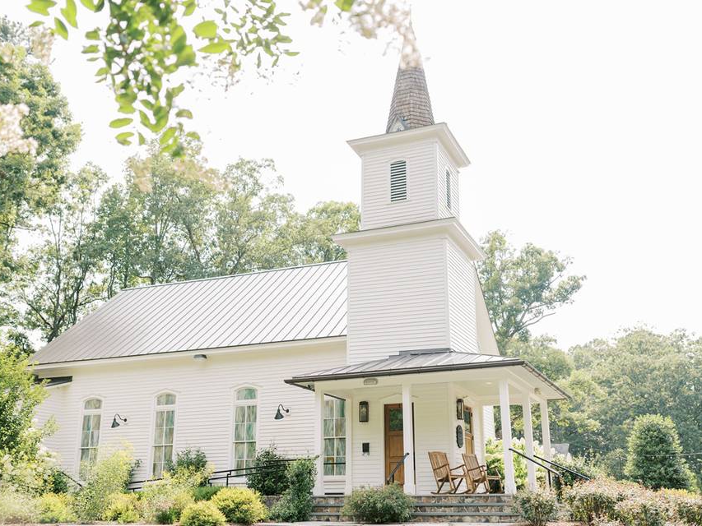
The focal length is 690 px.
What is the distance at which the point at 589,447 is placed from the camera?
4845cm

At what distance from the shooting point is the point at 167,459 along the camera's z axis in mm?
18295

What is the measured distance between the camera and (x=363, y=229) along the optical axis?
17348 mm

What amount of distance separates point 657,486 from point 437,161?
37.0 ft

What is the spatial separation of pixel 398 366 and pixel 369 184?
18.5 feet

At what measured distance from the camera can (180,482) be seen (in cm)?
1543

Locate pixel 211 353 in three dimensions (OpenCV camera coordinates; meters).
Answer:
(-3.74, 2.43, 18.48)

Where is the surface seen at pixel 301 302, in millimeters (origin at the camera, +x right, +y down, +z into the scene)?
(-1411, 1140, 19784)

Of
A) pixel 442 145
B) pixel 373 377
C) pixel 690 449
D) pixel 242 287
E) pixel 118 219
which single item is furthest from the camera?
pixel 690 449

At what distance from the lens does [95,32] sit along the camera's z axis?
10.2 feet

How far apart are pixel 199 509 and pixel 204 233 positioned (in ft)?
82.1

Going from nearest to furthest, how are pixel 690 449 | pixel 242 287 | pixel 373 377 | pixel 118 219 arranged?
pixel 373 377
pixel 242 287
pixel 118 219
pixel 690 449

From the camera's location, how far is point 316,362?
17695mm

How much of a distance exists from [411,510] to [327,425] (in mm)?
4634

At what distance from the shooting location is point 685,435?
144 ft

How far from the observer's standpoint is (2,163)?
20.6 metres

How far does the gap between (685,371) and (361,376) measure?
39139mm

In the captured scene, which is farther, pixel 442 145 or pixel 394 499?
pixel 442 145

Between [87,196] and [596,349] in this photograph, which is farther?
[596,349]

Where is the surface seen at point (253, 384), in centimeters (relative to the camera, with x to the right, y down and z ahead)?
(-257, 318, 1815)

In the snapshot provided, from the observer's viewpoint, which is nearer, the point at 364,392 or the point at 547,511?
the point at 547,511

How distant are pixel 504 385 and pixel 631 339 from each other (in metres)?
39.6

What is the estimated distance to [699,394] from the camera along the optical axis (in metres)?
45.9
